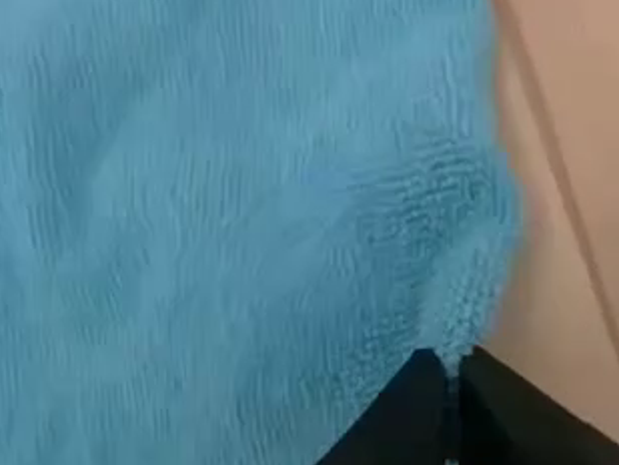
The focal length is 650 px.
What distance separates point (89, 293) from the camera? 14.4 centimetres
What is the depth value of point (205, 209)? 14.0 centimetres
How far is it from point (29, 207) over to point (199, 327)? 4.8 centimetres
